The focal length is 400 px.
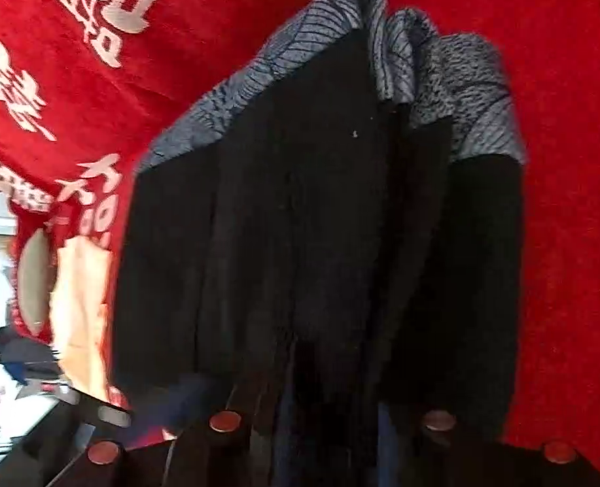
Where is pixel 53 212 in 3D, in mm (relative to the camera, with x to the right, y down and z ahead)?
(-894, -110, 1259)

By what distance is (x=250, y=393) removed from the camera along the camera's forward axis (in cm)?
9.2

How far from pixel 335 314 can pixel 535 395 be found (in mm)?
80

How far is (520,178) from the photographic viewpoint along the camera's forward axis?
0.115 m

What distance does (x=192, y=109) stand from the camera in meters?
0.217

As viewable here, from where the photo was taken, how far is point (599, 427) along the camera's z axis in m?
0.096

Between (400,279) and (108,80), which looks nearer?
(400,279)

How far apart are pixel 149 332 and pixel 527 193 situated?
0.206 m

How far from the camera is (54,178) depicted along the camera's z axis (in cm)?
73.8

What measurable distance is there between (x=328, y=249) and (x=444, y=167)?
4.2cm

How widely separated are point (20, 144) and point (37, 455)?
2.210ft

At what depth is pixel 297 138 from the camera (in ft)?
0.440

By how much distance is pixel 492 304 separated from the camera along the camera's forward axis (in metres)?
0.112

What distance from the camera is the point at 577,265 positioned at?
115mm

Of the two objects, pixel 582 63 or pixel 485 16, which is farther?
pixel 485 16

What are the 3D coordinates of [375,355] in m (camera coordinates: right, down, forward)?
(0.020, 0.030, 0.104)

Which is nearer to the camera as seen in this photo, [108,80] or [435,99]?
[435,99]

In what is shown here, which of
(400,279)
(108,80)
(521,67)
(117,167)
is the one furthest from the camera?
(117,167)

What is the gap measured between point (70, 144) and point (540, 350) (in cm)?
61.9

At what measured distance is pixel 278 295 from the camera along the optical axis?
0.454 feet

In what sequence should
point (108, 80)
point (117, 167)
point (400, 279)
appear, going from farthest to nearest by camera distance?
1. point (117, 167)
2. point (108, 80)
3. point (400, 279)

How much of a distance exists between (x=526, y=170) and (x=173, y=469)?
0.491ft

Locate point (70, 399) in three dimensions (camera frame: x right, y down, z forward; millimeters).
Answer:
(-104, 70, 151)
